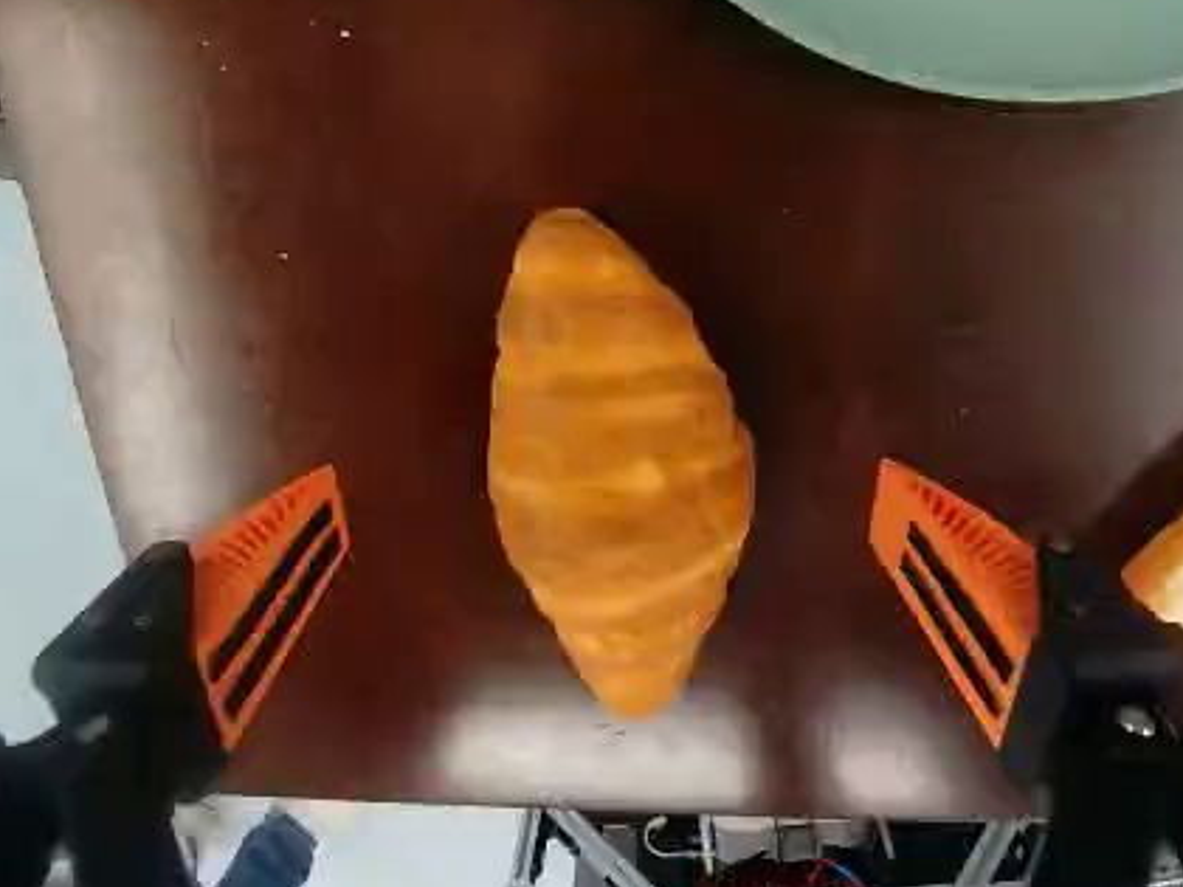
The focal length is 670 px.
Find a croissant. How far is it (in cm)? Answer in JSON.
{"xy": [621, 466], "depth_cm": 15.0}
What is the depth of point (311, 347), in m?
0.19
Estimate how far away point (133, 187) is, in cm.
18.3
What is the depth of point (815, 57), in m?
0.16
